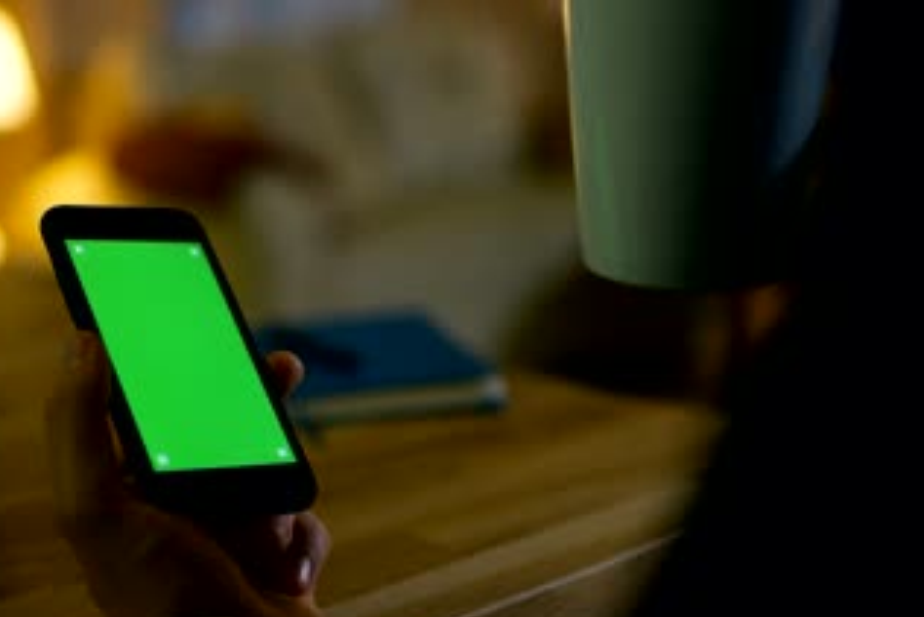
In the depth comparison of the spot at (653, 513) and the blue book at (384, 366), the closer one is the spot at (653, 513).
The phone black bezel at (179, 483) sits 36.8 in from the camera.
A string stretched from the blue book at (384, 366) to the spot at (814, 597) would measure 22.6 in.
